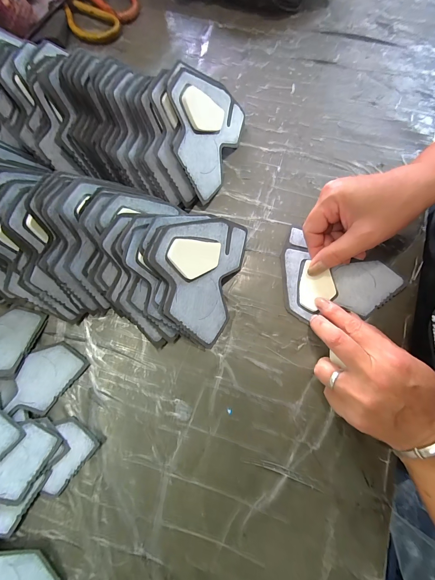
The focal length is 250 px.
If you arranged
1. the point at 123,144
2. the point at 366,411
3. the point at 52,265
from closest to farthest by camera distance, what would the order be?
the point at 366,411, the point at 52,265, the point at 123,144

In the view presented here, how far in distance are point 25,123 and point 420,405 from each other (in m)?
0.450

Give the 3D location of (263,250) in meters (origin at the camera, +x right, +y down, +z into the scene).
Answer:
(0.053, -0.045, 0.287)

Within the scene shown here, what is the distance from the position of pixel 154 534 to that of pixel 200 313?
20.5 cm

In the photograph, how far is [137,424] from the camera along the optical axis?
25.1 centimetres

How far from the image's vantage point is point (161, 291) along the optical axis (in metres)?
0.240

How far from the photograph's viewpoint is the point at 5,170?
0.225m

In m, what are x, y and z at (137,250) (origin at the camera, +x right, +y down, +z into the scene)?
(-0.071, -0.036, 0.224)

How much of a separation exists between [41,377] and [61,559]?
0.164m

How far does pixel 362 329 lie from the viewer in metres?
0.223

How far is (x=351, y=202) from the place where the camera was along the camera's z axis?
222 millimetres

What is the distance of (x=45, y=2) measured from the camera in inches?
12.68

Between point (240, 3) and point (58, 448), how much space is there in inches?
23.16

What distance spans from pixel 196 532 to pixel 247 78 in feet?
1.697

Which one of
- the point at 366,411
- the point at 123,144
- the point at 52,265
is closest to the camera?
the point at 366,411

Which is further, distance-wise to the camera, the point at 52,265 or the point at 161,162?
the point at 161,162

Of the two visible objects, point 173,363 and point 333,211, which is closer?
point 333,211

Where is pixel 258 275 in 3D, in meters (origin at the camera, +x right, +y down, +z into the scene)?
(0.046, -0.017, 0.282)

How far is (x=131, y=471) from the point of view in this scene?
9.51 inches

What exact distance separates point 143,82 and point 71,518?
0.419 metres

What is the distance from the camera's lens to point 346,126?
317mm

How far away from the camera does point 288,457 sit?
23.8 centimetres
